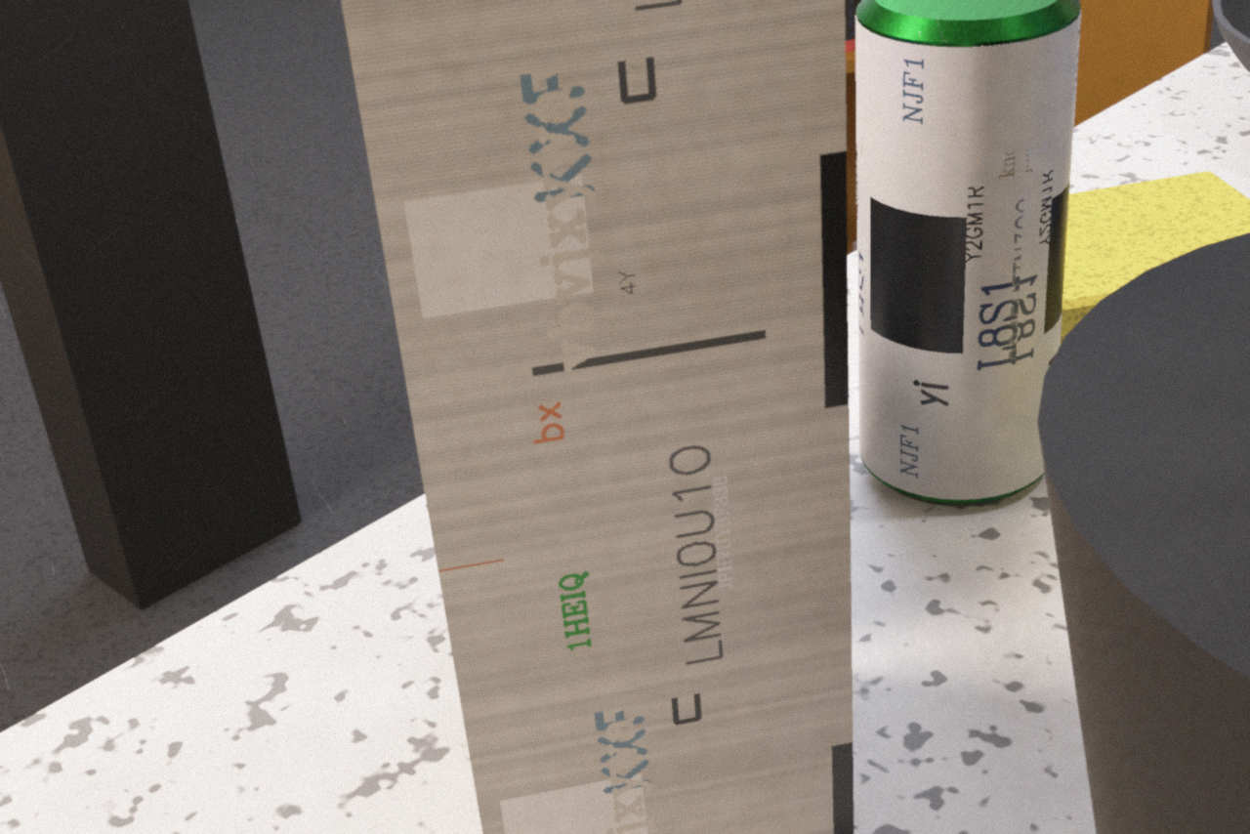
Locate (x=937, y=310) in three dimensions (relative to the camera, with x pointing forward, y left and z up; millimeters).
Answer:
(412, -78, 27)

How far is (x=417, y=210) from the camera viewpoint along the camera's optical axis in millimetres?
241

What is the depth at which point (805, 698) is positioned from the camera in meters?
0.302

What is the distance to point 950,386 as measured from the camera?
421mm

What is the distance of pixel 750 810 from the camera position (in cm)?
31.3

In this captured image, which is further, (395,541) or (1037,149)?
(395,541)

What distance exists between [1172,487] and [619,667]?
112mm

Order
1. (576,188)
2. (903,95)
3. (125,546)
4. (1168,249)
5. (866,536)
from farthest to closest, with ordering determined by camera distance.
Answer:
(125,546) > (1168,249) > (866,536) > (903,95) > (576,188)

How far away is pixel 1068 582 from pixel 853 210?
2148 millimetres

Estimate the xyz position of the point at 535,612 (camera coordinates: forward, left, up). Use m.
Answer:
(0.280, 0.015, -0.033)

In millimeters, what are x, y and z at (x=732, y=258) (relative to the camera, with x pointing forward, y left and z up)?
(254, -17, 24)

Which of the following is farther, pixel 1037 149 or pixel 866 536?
pixel 866 536

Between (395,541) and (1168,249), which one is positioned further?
(1168,249)

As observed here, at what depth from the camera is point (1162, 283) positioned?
258 millimetres

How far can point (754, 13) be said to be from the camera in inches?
9.27

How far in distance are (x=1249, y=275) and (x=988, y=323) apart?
0.505 ft

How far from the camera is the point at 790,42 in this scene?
9.39 inches

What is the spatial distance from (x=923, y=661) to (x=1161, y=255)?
186 mm

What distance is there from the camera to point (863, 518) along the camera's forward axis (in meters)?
0.444

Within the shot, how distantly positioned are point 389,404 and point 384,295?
0.317 m

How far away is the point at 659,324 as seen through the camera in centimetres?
25.7

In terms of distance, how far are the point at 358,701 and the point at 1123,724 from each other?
0.225 metres

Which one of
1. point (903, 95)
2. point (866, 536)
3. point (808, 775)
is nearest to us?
point (808, 775)
